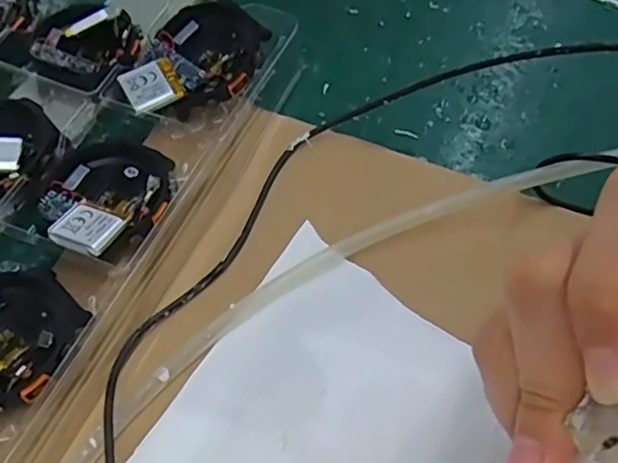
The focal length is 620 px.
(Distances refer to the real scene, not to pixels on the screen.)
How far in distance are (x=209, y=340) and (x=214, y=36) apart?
145 mm

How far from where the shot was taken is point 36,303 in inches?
8.40

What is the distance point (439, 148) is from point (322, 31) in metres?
0.09

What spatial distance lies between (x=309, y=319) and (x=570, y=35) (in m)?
0.24

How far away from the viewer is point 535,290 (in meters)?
0.13

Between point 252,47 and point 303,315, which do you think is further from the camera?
point 252,47

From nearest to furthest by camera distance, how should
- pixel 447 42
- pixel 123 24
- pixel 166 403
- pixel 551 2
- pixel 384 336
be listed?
pixel 166 403 < pixel 384 336 < pixel 123 24 < pixel 447 42 < pixel 551 2

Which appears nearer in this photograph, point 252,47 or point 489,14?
point 252,47

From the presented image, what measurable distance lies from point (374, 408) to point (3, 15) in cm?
25.1

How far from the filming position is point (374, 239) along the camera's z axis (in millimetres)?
245

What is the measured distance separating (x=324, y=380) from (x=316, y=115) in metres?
0.14

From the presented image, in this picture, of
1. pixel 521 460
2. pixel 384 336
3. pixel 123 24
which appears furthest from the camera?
pixel 123 24

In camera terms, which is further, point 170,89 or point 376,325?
point 170,89

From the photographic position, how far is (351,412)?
204 mm

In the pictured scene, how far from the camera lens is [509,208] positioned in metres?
0.27

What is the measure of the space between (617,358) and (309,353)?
0.382 ft

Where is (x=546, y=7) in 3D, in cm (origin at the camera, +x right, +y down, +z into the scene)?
(13.4, -12.7, 36.2)

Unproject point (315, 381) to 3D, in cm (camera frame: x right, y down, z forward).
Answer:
(0.2, 5.2, 21.0)

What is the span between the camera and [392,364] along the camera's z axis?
21.6cm

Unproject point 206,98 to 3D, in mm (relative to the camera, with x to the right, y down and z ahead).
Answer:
(-44, -57, 267)

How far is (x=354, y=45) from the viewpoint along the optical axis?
32.5cm

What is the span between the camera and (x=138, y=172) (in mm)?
251

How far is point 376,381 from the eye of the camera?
21.1cm
